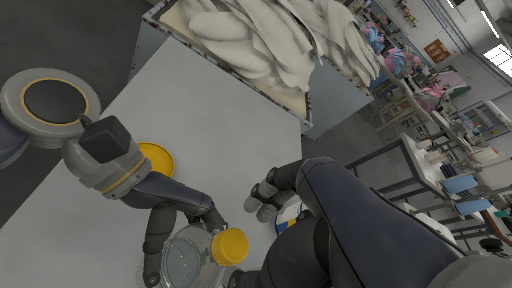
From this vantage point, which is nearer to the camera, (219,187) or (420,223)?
(420,223)

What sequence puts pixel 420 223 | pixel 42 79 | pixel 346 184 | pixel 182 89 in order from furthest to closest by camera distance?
pixel 182 89 > pixel 42 79 > pixel 346 184 > pixel 420 223

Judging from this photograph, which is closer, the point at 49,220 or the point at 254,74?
the point at 49,220

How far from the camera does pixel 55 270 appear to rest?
30.3cm

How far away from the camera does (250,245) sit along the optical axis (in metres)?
0.497

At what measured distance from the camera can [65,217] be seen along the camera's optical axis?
0.337 metres

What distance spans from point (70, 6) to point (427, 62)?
17434 millimetres

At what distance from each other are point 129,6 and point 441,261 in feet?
7.820

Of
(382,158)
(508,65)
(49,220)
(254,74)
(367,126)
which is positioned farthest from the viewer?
(508,65)

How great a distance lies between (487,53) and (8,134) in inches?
720.87

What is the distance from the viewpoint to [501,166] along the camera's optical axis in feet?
11.134

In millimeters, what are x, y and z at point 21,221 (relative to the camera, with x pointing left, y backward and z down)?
(344, -308, 114)

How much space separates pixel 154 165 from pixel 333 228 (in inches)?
17.74

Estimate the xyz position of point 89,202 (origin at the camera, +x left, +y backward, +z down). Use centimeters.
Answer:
(28.9, -36.4, 10.2)

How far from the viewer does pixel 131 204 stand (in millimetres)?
231

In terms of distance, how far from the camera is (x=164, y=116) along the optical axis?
538mm

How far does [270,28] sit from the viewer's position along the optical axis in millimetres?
756

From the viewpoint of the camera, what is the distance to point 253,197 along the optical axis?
0.191 meters

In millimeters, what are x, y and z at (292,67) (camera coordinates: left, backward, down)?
(-155, -891, -325)

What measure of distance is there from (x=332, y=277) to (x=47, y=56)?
1.734 meters

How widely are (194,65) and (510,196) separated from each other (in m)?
6.981

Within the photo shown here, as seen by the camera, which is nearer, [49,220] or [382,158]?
[49,220]

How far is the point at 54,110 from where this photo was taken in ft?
0.593
